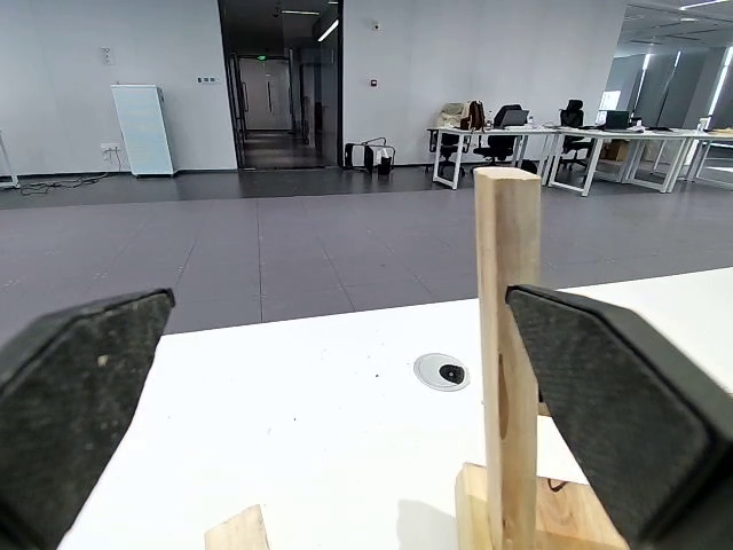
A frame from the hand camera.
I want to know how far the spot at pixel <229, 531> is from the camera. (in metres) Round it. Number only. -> 0.23
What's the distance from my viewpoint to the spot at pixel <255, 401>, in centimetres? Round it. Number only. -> 35
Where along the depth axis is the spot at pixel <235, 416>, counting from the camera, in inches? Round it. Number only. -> 13
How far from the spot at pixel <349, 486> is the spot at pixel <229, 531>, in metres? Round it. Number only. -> 0.09
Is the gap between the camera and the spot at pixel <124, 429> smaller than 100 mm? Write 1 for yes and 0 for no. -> 1
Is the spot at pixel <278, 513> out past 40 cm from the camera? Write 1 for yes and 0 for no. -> 0
